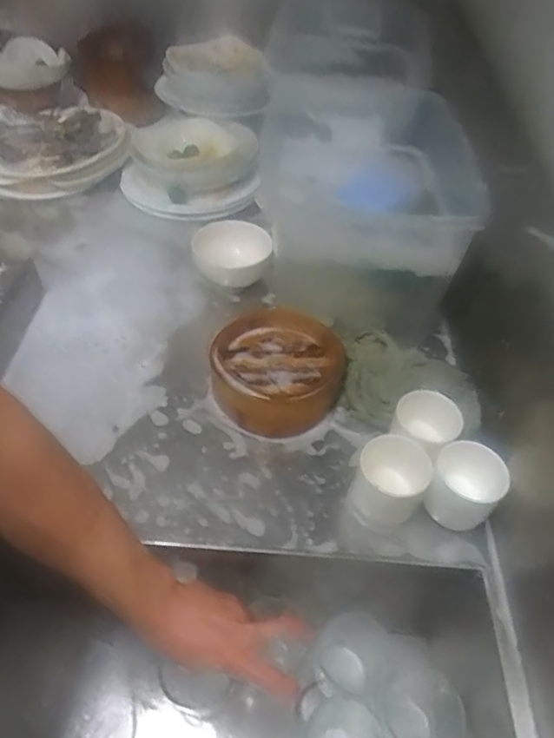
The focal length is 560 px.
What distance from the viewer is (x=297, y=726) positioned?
70.6 centimetres

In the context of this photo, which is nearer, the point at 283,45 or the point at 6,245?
the point at 6,245

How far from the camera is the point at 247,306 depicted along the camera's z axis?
2.493ft

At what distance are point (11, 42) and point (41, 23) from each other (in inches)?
2.63

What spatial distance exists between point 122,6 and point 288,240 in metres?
0.691

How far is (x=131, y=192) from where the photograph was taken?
90.8 cm

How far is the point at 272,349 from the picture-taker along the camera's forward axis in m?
0.651

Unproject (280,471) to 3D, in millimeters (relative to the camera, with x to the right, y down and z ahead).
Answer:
(4, 107, 579)

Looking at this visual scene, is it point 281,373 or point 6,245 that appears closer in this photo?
point 281,373

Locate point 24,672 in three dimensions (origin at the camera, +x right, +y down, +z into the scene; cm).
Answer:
(-27.5, 33.1, 60.6)

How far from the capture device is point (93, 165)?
903 mm

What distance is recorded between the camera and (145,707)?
1.996 ft

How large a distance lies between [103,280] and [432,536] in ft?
1.797

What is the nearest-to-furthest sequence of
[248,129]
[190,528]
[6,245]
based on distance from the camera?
[190,528]
[6,245]
[248,129]

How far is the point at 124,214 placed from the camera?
897 millimetres

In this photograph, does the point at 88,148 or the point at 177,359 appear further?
the point at 88,148

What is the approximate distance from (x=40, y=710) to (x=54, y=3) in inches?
44.88

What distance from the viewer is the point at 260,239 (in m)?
0.789

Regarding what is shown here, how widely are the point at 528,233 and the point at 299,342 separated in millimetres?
267

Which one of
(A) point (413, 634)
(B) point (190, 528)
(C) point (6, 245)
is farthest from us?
(C) point (6, 245)

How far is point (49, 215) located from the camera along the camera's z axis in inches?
34.53

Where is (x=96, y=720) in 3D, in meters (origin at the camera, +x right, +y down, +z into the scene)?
(-0.193, 0.376, 0.594)

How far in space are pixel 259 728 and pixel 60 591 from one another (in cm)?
31.1
